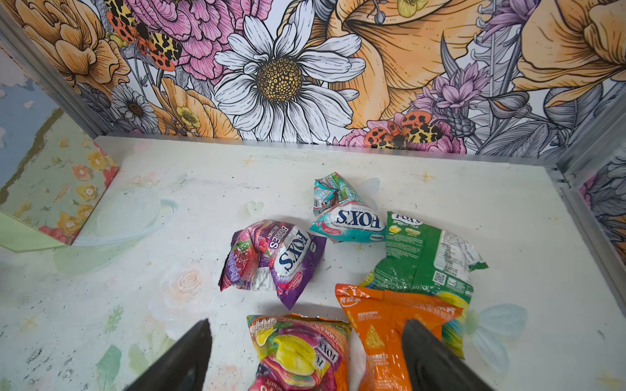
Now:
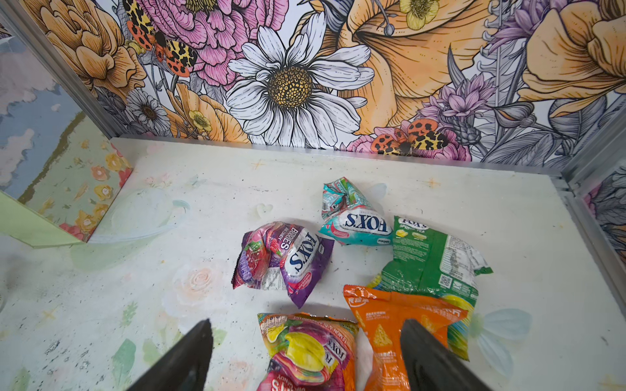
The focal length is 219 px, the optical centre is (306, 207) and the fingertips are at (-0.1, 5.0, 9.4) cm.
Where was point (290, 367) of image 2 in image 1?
[279, 371]
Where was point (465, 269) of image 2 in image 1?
[459, 265]
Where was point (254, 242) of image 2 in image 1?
[242, 241]
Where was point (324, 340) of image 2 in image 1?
[315, 343]
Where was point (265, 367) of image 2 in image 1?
[254, 371]
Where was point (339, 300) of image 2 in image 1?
[331, 300]
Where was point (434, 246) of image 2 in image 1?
[427, 242]
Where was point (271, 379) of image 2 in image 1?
[259, 385]
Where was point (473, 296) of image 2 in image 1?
[468, 292]
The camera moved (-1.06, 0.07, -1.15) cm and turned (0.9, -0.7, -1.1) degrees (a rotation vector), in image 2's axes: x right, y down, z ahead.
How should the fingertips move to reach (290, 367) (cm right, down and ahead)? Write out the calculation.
Match in image 1: (279, 371)
Lens distortion: small
With the camera's turn undone = (279, 371) rotated by (-0.9, 0.7, 1.1) degrees = (278, 376)
Shift in x = 278 - 290 = -12 px
Pixels from centre = 278 - 306 = -28 px
Depth = (focal length × move right - pixels from centre × move ahead) / shift = (219 × (-1.06) - (-28) × (-1.15)) / (-12) = (-232.14 - 32.2) / (-12) = -264.34 / (-12) = 22.0 cm
Right of the camera ≈ -1.6 cm
Down from the camera ≈ 15.0 cm
From the fingertips = (right, down, depth) - fingertips = (-1.6, 15.0, 22.0) - (-0.1, 5.0, 9.4) = (-1.5, 10.0, 12.6) cm
Is that point where the fingertips would close? no
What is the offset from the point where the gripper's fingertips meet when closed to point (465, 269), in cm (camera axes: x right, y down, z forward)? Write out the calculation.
Match in image 1: (459, 265)
Lens distortion: small
With the camera's turn undone = (459, 265) rotated by (-0.9, 0.7, 1.1) degrees = (463, 272)
Shift in y = 272 - 269 = 3 px, too small to triangulate
Depth ≈ 26.0 cm
Right of the camera ≈ 18.8 cm
Down from the camera ≈ 6.9 cm
From the fingertips = (right, down, depth) - fingertips = (18.8, 6.9, 26.0) - (-0.1, 5.0, 9.4) = (18.9, 1.9, 16.6) cm
Is that point where the fingertips would close? no
